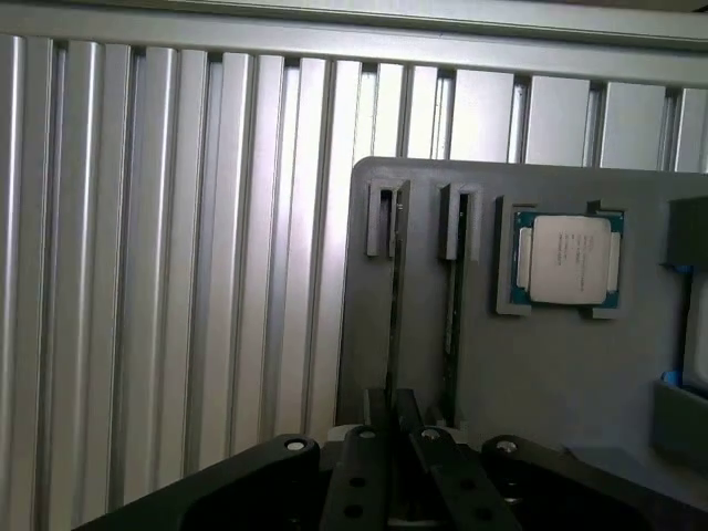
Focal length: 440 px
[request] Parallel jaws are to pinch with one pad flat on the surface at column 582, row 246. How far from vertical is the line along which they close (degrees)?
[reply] 1 degree
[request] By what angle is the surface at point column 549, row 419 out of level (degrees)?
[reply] 1 degree
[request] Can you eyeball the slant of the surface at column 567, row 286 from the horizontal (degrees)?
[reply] 2 degrees
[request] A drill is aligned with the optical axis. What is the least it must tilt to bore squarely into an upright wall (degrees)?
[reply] 89 degrees
